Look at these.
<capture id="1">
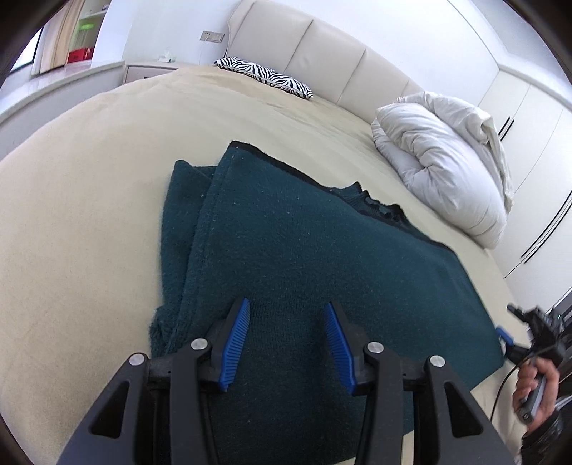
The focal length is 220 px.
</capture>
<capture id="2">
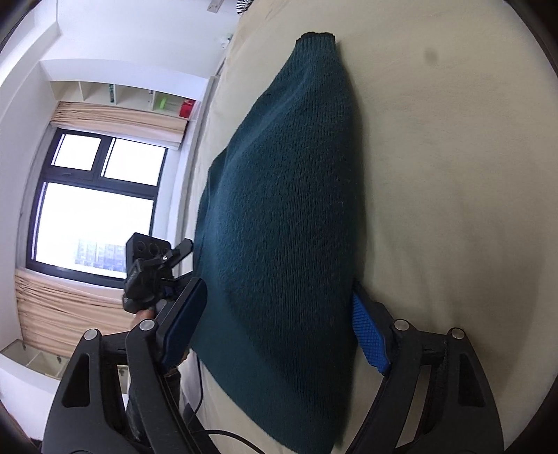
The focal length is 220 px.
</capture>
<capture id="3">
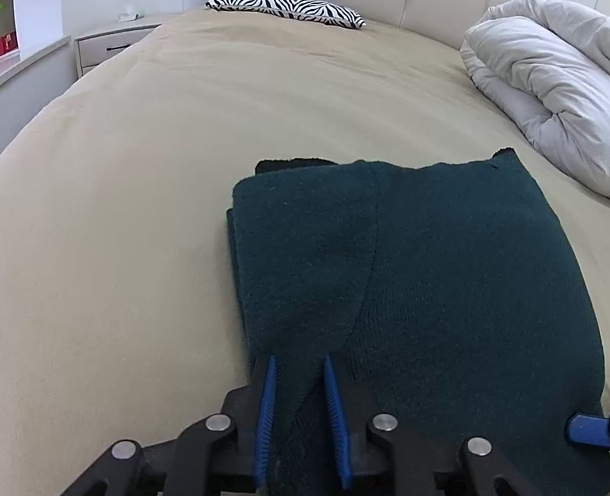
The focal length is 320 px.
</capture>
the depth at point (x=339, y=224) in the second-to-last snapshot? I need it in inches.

4.0

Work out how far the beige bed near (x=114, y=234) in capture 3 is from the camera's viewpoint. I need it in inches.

6.5

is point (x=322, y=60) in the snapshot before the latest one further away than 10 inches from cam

no

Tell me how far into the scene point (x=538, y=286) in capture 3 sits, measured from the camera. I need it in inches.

6.1

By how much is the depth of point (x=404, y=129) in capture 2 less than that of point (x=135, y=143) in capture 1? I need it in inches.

3.9

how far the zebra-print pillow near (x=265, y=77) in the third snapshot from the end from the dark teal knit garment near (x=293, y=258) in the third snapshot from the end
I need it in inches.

46.1

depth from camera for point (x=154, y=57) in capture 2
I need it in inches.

46.9

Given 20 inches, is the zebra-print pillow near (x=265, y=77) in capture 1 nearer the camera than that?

no

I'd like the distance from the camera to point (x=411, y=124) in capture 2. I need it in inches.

2.8

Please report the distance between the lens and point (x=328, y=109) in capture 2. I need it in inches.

4.2

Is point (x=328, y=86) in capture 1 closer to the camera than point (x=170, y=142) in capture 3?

no

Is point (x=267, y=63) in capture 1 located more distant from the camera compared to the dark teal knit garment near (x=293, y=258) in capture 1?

yes

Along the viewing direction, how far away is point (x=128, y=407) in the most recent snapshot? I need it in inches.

4.2

